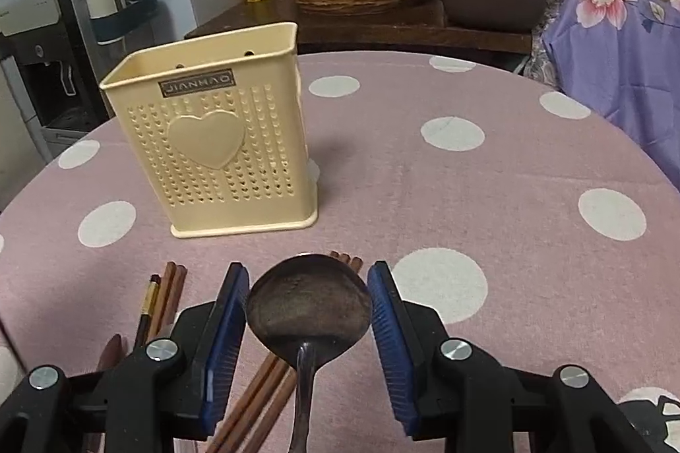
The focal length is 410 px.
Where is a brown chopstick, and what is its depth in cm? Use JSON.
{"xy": [272, 415], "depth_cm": 20.7}
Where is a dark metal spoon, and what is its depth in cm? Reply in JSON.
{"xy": [309, 308], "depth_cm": 10.6}
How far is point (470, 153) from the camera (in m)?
0.390
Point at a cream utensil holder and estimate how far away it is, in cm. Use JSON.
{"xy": [210, 118], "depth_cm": 27.6}
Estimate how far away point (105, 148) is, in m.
0.514
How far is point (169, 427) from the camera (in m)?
0.061
